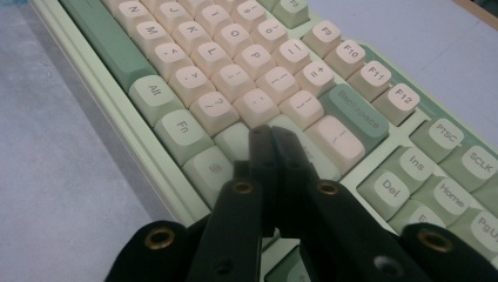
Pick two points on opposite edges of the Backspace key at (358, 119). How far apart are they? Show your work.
Real size ≈ 3.6 cm
Edge pixels: (330, 89), (380, 142)
Size in pixels = √((380 - 330)² + (142 - 89)²) = 73 px
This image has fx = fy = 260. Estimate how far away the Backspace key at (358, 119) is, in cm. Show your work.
Distance from the camera = focal length · real size / size in pixels = 260 · 3.6 / 73 = 12.8 cm
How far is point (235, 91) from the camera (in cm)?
12.5
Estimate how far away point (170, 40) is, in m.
0.135
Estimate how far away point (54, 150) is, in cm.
12.2
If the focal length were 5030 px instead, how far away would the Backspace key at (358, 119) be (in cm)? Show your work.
Distance from the camera = focal length · real size / size in pixels = 5030 · 3.6 / 73 = 248.1 cm
